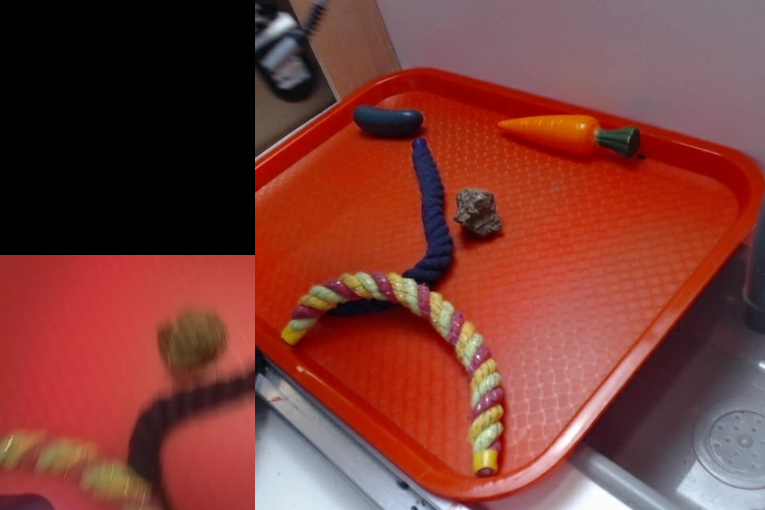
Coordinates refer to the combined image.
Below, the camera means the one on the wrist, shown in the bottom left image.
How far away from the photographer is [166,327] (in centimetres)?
21.1

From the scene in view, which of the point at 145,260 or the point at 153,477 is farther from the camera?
the point at 145,260

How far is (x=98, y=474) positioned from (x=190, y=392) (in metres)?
0.07

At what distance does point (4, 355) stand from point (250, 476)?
0.17 m

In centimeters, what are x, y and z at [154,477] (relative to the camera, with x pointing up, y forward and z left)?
(-5.1, 21.4, -1.4)

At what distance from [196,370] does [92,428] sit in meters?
0.07

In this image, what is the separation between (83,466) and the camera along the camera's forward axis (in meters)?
0.21

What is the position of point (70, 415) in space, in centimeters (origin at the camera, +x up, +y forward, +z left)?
(-2.0, 24.2, 3.4)

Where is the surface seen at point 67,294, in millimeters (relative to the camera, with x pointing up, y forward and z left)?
(55, 255, 38)

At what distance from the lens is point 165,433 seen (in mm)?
222

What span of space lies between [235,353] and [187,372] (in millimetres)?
30

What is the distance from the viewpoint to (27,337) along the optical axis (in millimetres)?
258

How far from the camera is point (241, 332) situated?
22.4cm

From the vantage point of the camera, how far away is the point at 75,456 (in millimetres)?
218

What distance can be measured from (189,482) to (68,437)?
76 mm

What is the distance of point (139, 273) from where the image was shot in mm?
246

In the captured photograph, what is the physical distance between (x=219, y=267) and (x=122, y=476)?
0.14 meters

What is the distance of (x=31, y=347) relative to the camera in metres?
0.26

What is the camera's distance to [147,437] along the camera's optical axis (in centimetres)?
21.7
